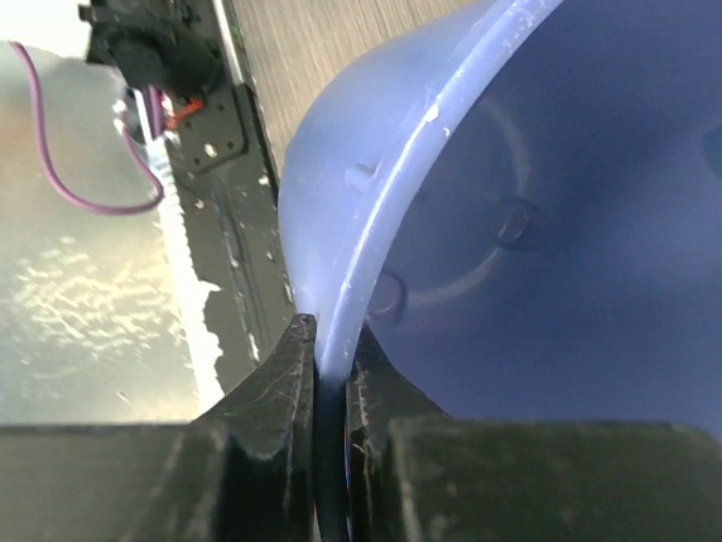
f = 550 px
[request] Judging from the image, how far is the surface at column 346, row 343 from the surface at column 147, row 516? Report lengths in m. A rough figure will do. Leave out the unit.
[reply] 0.07
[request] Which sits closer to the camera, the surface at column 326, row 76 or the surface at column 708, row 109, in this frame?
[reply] surface at column 708, row 109
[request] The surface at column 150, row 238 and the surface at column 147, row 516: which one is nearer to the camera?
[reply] surface at column 147, row 516
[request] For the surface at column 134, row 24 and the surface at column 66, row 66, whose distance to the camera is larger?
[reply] surface at column 66, row 66
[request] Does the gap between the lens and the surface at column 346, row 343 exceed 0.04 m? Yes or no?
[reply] yes
